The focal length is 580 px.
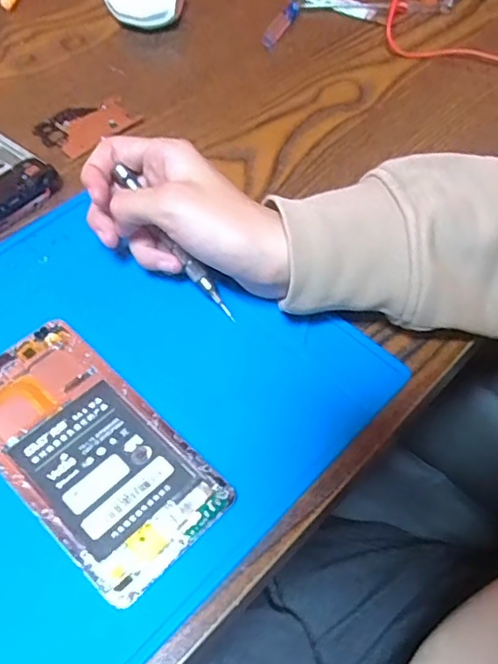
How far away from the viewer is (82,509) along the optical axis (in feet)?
0.878

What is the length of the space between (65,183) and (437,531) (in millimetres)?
467

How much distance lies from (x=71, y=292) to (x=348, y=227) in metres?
0.159

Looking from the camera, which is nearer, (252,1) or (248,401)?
(248,401)

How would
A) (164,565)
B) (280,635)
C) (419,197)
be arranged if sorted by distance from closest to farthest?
(164,565), (419,197), (280,635)

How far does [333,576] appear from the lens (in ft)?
1.597

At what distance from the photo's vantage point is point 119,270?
13.61 inches

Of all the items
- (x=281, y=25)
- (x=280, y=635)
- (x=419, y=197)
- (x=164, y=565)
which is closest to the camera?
(x=164, y=565)

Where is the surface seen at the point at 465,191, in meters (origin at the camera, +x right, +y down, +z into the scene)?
(0.115, -0.073, 0.303)

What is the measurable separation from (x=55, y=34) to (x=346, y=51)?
22.7 centimetres

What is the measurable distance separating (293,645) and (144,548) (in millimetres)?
243

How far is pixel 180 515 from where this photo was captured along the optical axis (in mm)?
263

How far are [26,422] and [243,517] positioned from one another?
0.116m

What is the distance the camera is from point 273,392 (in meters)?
0.310

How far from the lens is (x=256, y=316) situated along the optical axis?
0.331 metres

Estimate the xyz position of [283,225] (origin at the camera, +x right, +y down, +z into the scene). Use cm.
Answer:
(1.8, -5.1, 28.8)

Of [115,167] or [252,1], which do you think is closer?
[115,167]

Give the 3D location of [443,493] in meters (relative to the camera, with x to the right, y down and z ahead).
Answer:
(0.203, 0.170, 0.575)

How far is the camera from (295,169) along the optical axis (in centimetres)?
39.4

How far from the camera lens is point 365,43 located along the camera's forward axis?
47.1 cm

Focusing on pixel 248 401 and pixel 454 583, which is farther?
pixel 454 583

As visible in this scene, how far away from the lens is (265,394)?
12.14 inches

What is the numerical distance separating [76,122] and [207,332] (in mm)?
197
